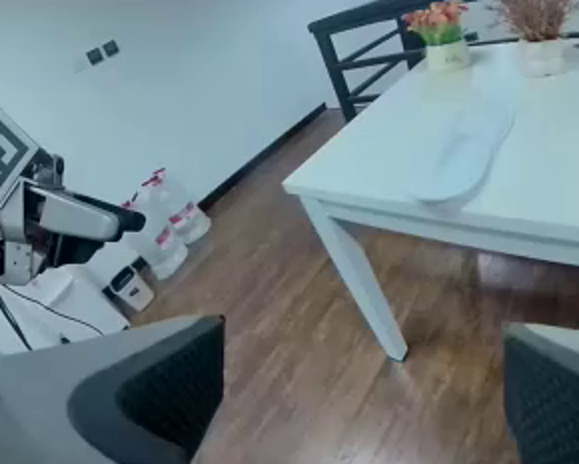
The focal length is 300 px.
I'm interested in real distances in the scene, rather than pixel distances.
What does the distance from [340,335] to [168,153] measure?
192.0 centimetres

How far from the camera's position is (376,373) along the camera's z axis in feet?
3.370

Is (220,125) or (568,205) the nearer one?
(568,205)

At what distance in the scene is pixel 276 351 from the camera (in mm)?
1303

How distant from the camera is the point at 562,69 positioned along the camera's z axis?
1.388 feet

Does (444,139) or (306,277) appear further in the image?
(306,277)

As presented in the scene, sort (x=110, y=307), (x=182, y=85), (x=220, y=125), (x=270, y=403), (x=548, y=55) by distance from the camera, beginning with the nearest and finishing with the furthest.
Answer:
(x=548, y=55) → (x=270, y=403) → (x=110, y=307) → (x=182, y=85) → (x=220, y=125)

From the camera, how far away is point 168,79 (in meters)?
2.180

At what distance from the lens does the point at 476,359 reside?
0.869 meters

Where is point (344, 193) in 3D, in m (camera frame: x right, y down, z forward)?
(0.089, -0.063, 0.488)

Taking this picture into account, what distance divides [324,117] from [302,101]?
31.9cm

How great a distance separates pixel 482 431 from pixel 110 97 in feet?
8.816

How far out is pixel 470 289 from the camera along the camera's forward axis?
3.447 feet

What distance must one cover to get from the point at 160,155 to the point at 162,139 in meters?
0.124

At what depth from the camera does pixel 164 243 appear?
6.827 ft

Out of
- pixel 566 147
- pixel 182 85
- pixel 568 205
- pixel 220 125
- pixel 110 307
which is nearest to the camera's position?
pixel 568 205

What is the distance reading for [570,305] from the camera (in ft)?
2.544

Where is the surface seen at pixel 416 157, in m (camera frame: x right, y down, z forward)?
(0.212, -0.125, 0.464)

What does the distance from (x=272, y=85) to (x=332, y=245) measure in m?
2.605

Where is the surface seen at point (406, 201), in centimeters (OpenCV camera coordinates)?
(16.5, -4.2, 40.4)

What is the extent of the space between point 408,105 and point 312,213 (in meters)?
0.347

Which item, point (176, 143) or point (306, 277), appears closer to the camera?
point (306, 277)

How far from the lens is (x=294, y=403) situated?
43.02 inches
